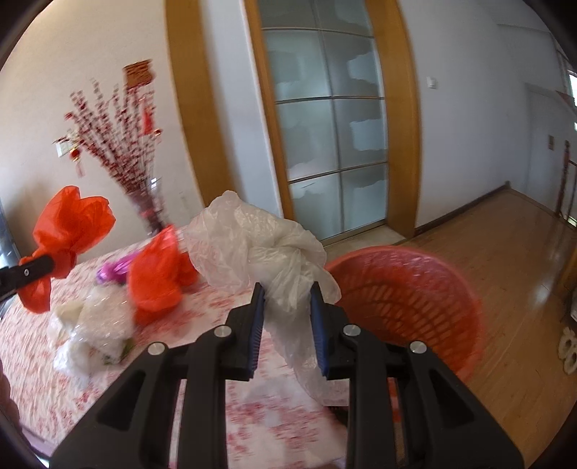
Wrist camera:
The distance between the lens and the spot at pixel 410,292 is 0.372 m.
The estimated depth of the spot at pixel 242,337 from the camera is 0.075 m.
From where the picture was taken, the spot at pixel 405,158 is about 1.342 m away.
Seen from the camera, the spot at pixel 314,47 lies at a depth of 1.005 m.
